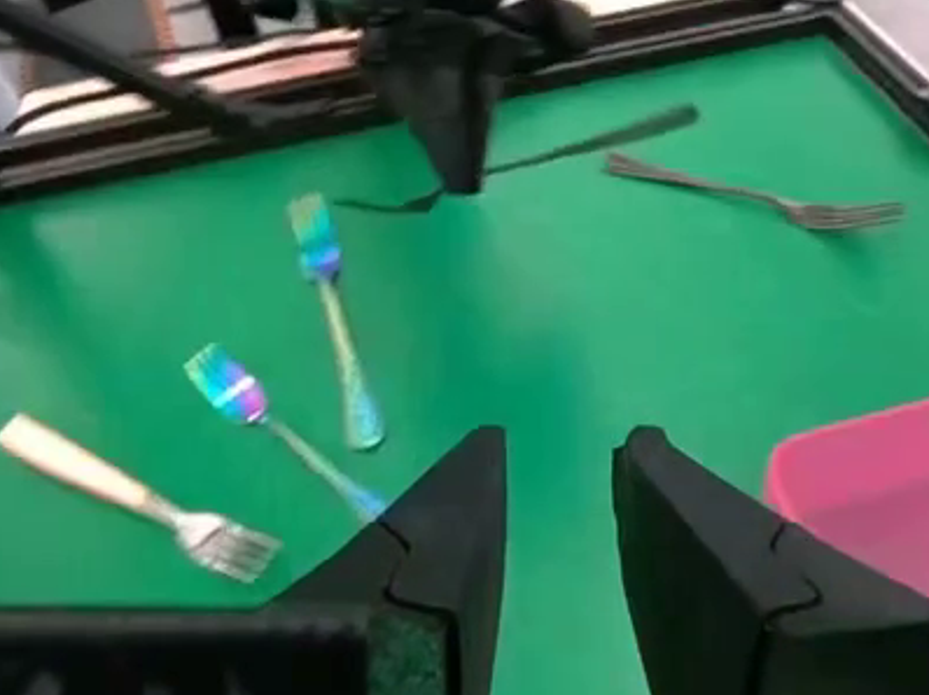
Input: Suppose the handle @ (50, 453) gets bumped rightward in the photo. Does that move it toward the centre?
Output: Yes.
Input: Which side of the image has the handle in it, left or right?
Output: Left.
